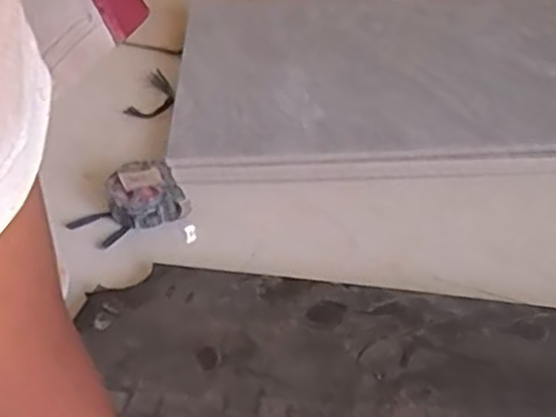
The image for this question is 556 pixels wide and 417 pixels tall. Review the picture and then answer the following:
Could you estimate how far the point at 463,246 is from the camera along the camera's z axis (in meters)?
0.652

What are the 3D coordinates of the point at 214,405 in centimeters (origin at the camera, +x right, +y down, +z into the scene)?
(-4.3, 13.7, 48.7)

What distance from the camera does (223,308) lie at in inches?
22.31

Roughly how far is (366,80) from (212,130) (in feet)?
0.663

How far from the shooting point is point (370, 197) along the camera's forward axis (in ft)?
2.314

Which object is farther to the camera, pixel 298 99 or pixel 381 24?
pixel 381 24

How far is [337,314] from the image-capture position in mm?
548

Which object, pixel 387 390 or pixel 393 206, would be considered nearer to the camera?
pixel 387 390

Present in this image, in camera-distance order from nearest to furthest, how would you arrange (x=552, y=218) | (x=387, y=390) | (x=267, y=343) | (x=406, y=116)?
(x=387, y=390)
(x=267, y=343)
(x=552, y=218)
(x=406, y=116)

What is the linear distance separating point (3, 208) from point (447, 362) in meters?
0.356

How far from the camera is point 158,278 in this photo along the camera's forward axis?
60.7 cm

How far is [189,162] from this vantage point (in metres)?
0.713

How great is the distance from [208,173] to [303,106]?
13.3 cm

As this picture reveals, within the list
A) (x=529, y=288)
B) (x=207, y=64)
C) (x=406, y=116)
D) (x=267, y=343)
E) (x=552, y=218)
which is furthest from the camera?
(x=207, y=64)

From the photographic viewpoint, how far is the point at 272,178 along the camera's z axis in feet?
2.373

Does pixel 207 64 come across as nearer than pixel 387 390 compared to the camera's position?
No

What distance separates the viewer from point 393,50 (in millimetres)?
868

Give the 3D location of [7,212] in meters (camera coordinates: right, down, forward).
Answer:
(-0.085, 0.001, 0.229)

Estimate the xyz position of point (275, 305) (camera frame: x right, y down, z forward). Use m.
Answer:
(-0.001, 0.078, 0.564)

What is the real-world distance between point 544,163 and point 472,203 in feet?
0.307

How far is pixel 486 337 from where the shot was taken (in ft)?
1.661

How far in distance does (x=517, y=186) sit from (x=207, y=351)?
376mm

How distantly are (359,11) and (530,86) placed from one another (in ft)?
0.869
